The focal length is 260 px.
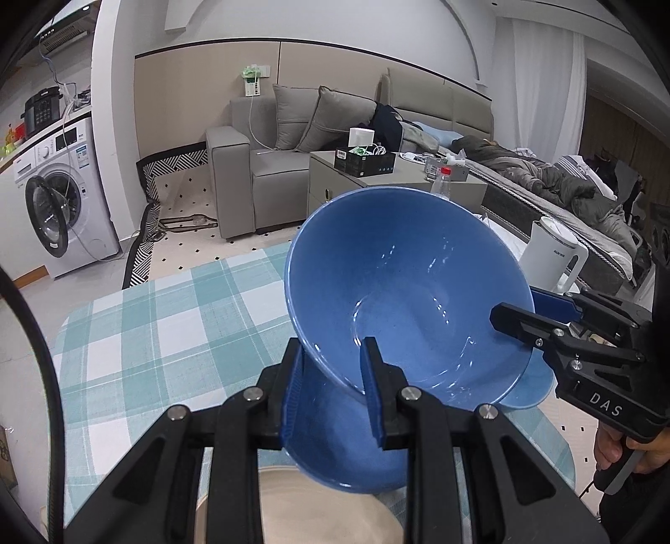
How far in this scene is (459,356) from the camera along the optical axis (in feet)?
0.551

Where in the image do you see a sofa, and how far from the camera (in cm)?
(268, 167), 121.2 cm

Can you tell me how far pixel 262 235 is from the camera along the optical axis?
1.359 meters

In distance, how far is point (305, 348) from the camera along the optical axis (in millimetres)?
113

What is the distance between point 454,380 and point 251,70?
6.327ft

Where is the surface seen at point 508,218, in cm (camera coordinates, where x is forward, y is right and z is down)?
(128.0, 107.4, -36.4)

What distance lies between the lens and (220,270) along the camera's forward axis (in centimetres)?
44.1

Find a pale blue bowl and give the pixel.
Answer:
[532, 385]

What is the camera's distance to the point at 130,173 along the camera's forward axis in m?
1.092

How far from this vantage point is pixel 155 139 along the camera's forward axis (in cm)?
127.5

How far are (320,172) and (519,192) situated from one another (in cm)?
120.6

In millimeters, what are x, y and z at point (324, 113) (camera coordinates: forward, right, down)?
(1246, -51, -934)

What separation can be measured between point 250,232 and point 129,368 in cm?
118.5

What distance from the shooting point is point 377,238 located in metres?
0.197

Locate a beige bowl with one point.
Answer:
(302, 502)

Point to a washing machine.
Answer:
(63,201)

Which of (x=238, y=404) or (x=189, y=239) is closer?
(x=238, y=404)

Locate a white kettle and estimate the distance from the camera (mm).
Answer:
[553, 255], 477 mm

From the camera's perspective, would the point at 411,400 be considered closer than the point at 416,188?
Yes

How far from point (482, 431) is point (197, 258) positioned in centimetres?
133.3

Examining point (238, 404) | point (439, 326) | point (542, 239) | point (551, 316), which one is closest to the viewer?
point (238, 404)

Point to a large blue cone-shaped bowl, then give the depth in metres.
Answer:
[398,272], 0.208 metres

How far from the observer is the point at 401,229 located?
0.649 ft
